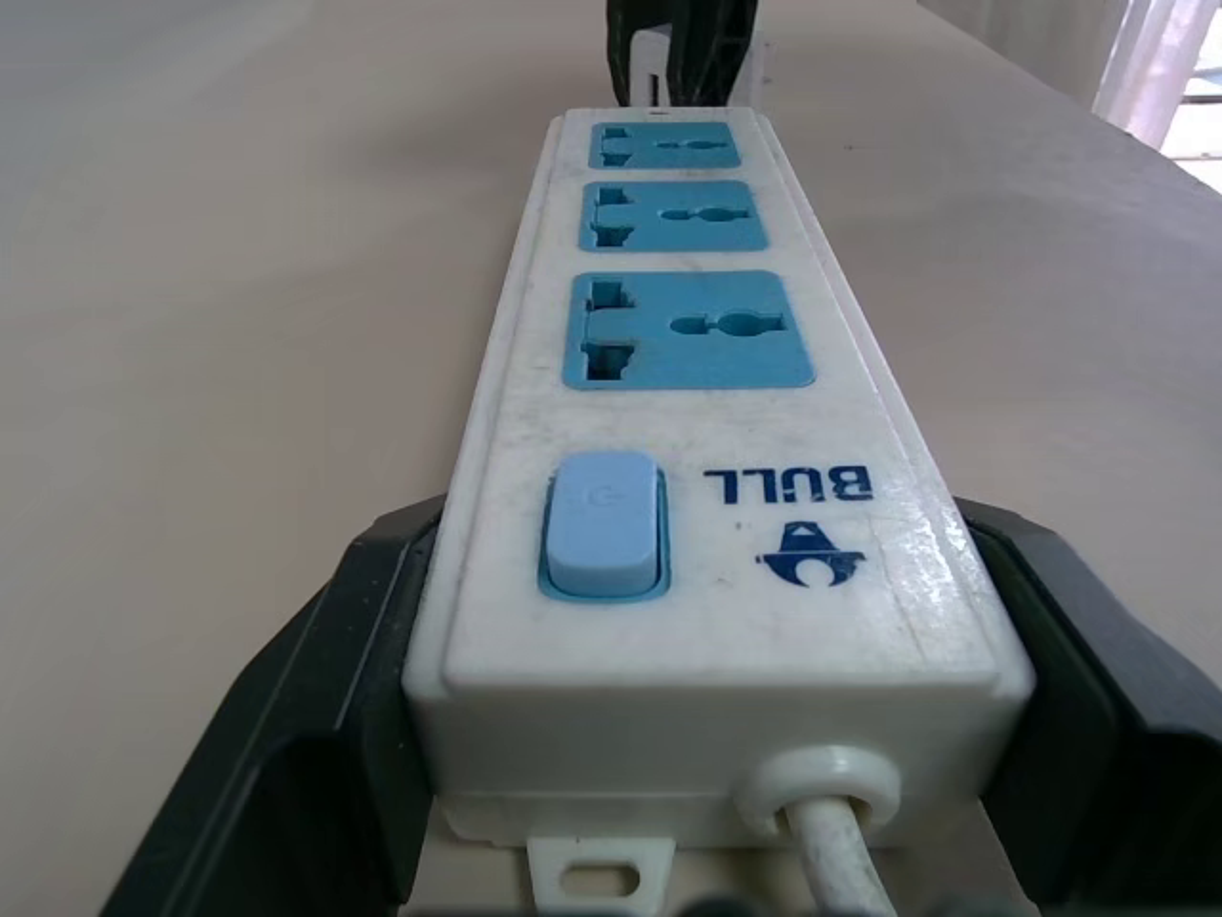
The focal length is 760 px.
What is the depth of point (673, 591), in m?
0.071
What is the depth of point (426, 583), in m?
0.074
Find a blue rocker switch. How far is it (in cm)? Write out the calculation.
Position in the image: (600, 543)
Opposite edges: (547, 525), (657, 525)
Span in the image = 657 − 547 = 110 px
Actual span ≈ 1.1 cm
Distance = focal length × actual span ÷ span in the image = 760 × 1.1 ÷ 110 = 7.6 cm
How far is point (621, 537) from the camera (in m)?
0.072
